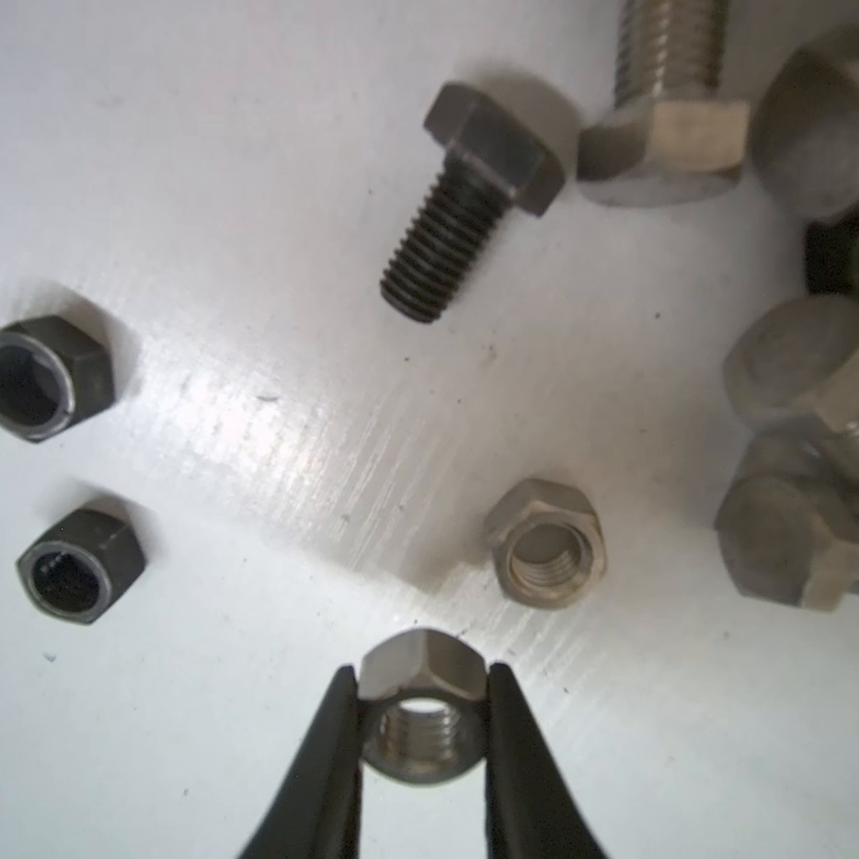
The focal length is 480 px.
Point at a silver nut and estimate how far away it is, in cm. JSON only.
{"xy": [424, 675], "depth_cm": 8.5}
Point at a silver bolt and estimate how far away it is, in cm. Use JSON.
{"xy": [815, 365], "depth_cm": 8.3}
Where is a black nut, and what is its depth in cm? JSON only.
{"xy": [37, 365], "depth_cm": 9.6}
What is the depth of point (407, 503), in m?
0.113
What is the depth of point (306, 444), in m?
0.108
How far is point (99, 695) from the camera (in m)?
0.127
